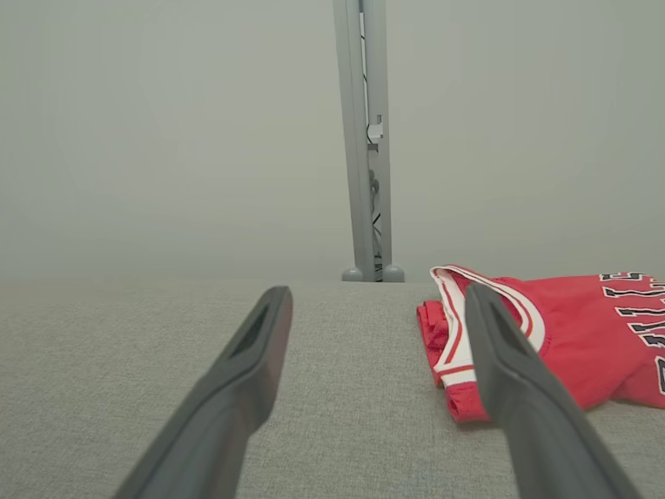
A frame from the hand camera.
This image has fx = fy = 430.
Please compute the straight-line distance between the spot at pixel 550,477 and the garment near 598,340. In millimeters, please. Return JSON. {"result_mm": 259}
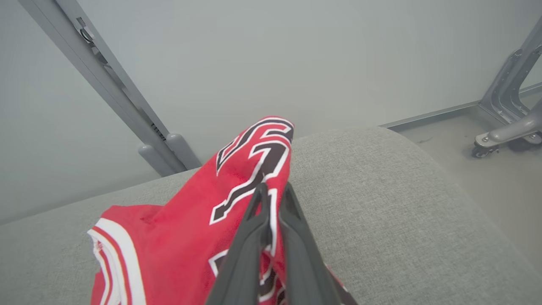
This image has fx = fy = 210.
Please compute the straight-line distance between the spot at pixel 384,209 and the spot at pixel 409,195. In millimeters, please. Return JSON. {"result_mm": 29}
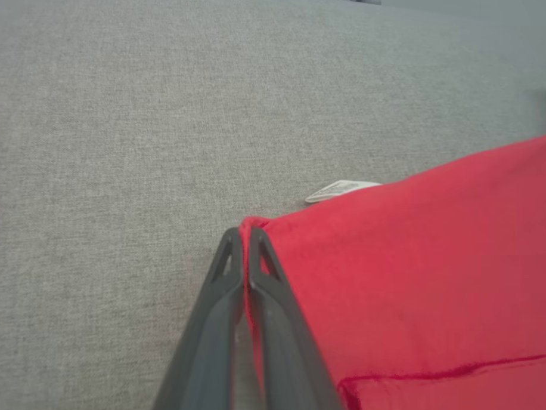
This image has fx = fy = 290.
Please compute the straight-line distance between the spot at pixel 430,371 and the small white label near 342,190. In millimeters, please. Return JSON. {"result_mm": 91}
